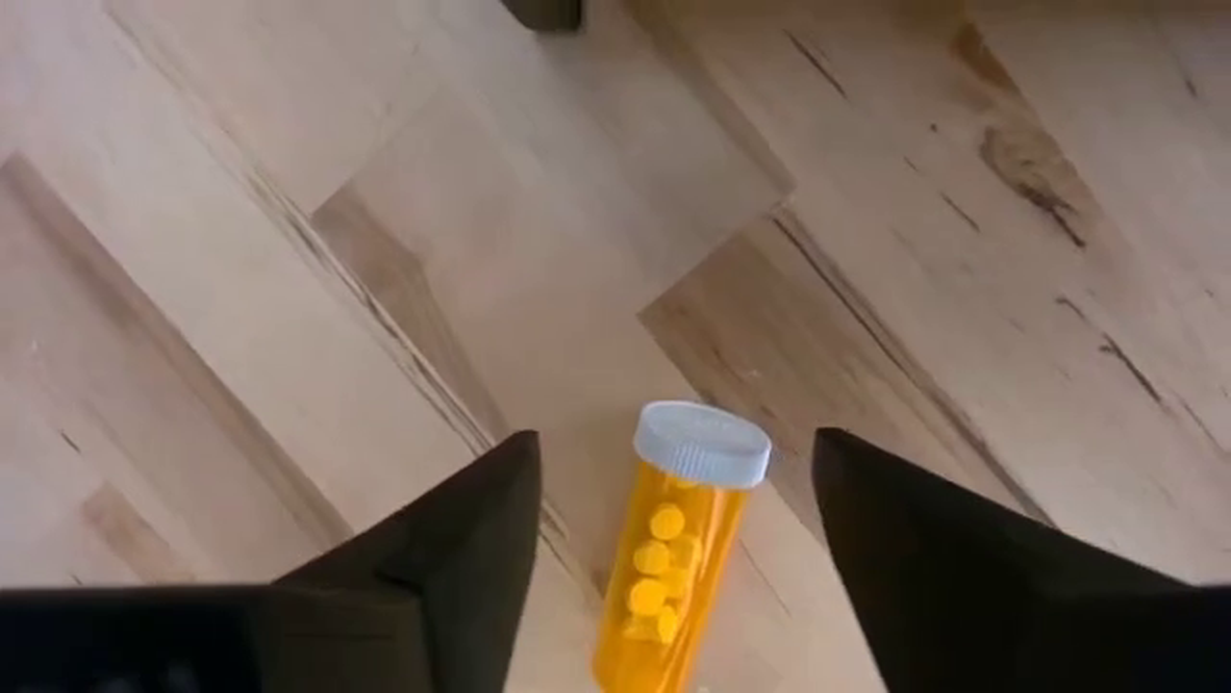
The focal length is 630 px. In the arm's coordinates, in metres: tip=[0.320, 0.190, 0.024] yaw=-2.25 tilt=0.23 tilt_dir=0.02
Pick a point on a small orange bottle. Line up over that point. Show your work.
Small orange bottle: at (664, 549)
Spot straight below the gripper: (690, 434)
Gap right in the picture ≈ -0.004 m
Gap up in the picture ≈ -0.027 m
Picture right, in the arm's axes = (cos(yaw), sin(yaw)) = (cos(-2.25), sin(-2.25)) = (-0.628, -0.778)
Picture up, in the arm's axes = (-sin(yaw), cos(yaw)) = (0.778, -0.628)
Move = gap right × picture right + gap up × picture up = -0.004 × (-0.628, -0.778) + (-0.027) × (0.778, -0.628) = (-0.018, 0.020) m
Target = tip + move = (0.320, 0.190) + (-0.018, 0.020) = (0.302, 0.210) m
Distance to move = √((-0.018)² + 0.020²) = 0.027 m
Lined up before the move (within 0.02 m)? 0.027 ≥ 0.02, so no
